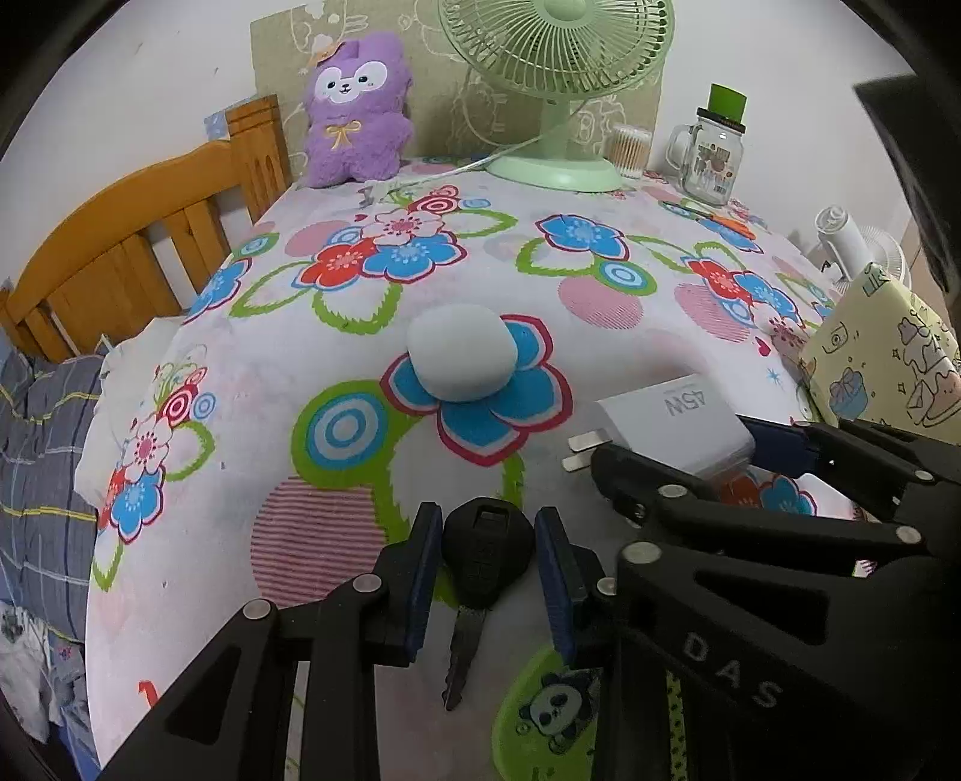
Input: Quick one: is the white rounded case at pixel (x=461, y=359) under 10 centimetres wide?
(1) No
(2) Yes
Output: 2
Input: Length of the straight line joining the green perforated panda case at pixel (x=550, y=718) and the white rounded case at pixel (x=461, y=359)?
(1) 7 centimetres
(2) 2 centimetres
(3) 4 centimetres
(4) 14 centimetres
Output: 4
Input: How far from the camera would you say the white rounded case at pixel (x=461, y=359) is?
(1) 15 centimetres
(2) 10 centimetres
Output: 1
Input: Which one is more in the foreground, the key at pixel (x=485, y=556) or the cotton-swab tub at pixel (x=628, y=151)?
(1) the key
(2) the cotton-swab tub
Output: 1
